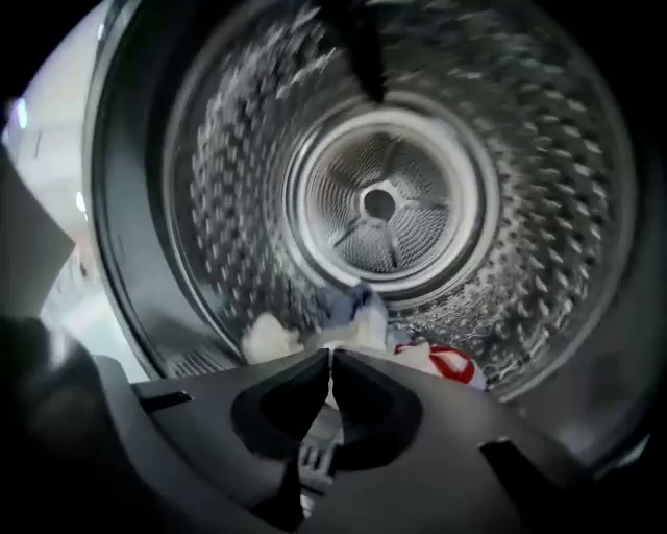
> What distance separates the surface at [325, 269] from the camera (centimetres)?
49.1cm
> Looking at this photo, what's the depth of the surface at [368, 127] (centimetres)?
34.5cm
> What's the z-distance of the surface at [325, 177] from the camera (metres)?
0.422m
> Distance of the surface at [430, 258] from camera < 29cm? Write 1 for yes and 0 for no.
0
